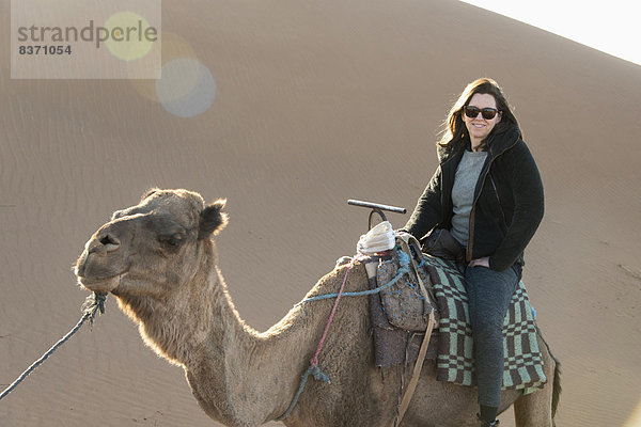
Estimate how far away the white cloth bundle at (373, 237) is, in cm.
343.6
